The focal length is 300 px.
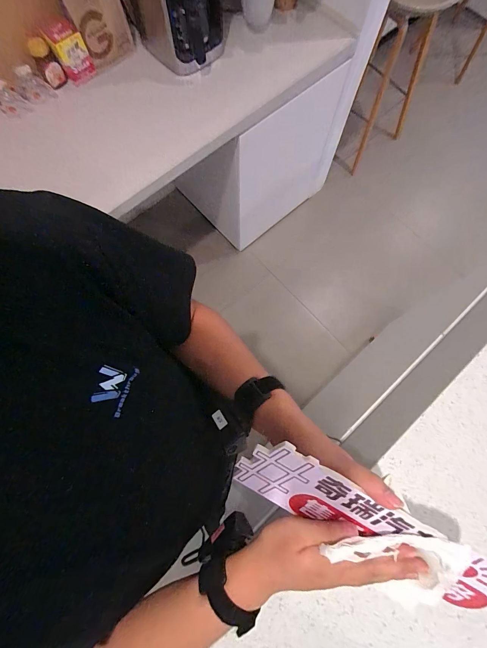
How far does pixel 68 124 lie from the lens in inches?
38.49

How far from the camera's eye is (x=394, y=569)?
295 millimetres

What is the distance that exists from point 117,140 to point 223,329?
0.957 m

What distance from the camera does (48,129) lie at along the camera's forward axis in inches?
37.86

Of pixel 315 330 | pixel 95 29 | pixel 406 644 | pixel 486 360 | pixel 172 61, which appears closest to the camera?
pixel 406 644

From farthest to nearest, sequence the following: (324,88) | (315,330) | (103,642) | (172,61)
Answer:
1. (315,330)
2. (324,88)
3. (172,61)
4. (103,642)

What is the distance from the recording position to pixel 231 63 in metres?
1.024

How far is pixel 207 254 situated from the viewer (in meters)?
1.792

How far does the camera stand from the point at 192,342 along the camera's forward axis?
1.312 feet

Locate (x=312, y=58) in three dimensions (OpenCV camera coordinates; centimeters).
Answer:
(24.2, -93.4, 106.5)

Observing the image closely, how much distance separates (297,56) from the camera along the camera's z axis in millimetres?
1069

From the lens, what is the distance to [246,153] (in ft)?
4.506

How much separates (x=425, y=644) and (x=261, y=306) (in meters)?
1.414

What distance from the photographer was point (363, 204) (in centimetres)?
203.8

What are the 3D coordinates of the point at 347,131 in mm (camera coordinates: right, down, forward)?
(648, -1199, 1889)

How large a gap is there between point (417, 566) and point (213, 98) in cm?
128.7

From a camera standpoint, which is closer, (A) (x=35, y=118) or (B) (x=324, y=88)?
(A) (x=35, y=118)

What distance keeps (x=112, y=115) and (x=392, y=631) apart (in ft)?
4.581

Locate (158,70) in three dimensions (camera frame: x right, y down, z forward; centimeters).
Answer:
(-27.6, -82.5, 99.0)

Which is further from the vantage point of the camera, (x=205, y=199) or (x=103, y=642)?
(x=205, y=199)

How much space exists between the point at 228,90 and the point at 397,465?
1222 millimetres

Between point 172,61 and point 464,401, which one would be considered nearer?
point 464,401

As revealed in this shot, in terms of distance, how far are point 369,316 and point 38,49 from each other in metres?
1.687
